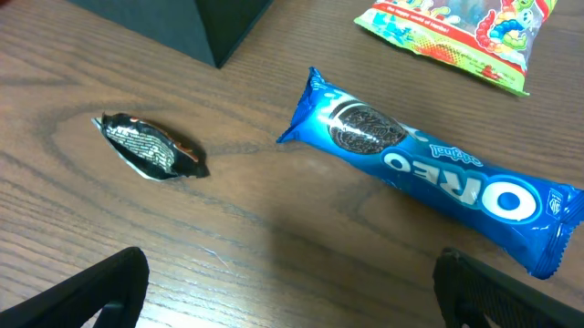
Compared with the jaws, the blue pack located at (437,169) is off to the right.
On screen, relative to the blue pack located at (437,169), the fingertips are lower.
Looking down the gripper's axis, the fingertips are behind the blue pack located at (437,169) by 3.2 in.
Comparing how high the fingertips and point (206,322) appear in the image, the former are higher.
